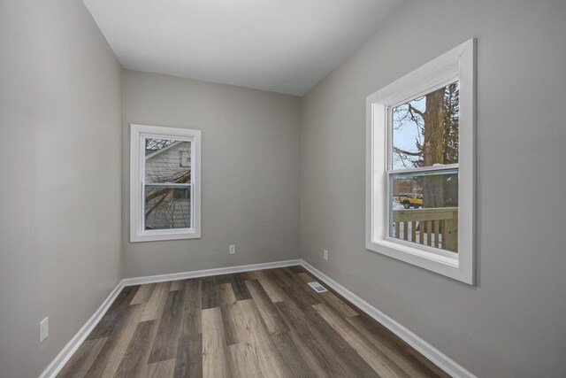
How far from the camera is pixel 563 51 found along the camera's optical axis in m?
1.12

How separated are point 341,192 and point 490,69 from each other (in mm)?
1694

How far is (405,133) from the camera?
2211 mm

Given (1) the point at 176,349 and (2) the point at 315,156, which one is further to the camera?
(2) the point at 315,156

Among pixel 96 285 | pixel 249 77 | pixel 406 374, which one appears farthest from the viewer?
pixel 249 77

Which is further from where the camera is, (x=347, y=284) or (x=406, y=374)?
(x=347, y=284)

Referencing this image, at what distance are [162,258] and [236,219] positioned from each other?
3.59 feet

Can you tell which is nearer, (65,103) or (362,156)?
(65,103)

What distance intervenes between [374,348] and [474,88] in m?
1.94

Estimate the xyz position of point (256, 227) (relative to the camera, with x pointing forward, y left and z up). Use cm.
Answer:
(366, 41, -59)

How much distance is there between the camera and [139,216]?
3113 millimetres

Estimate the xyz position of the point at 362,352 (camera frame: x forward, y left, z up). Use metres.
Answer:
(1.81, -0.60, -1.23)

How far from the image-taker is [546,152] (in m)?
1.17

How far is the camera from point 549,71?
1.17 meters

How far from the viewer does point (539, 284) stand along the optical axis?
1196 mm

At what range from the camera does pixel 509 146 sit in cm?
130

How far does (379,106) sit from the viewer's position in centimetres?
235

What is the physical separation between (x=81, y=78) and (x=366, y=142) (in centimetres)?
257

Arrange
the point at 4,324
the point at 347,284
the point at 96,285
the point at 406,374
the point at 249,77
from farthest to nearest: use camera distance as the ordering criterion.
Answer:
the point at 249,77 → the point at 347,284 → the point at 96,285 → the point at 406,374 → the point at 4,324

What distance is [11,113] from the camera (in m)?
1.24

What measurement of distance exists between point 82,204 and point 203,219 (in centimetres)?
152

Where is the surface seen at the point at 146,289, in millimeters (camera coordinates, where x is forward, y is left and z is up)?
(2939, 1669, -1220)

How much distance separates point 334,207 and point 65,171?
8.40 ft
